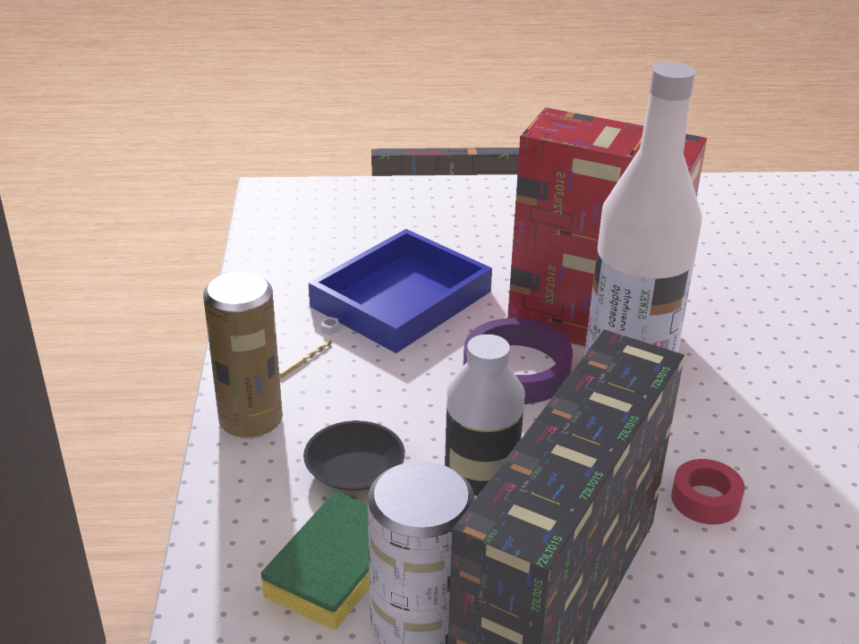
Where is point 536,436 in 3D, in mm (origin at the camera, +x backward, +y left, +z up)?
(-654, -65, -69)

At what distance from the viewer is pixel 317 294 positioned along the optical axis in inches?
40.61

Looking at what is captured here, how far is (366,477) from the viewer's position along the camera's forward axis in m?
0.847

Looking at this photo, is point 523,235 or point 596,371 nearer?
point 596,371

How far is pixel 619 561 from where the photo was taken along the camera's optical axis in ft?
2.424

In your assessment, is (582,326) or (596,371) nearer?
(596,371)

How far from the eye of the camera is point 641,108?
350.6 cm

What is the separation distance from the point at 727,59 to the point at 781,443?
3.252 metres

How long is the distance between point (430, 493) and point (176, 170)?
259.4cm

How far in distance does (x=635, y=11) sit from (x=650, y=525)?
3.801 m

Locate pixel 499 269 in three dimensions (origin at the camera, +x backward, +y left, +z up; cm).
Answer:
(-111.0, -7.2, 5.4)

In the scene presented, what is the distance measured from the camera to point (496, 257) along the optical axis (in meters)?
1.130

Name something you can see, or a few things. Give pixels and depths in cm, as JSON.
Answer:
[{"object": "bottle", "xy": [650, 226], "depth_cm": 79.9}, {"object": "box", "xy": [567, 503], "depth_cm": 60.7}]

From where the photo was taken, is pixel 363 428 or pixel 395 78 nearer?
pixel 363 428

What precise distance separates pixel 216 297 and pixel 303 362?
17.0cm

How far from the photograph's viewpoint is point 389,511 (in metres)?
0.652

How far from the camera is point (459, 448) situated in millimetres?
798

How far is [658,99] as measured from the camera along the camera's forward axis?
2.519ft
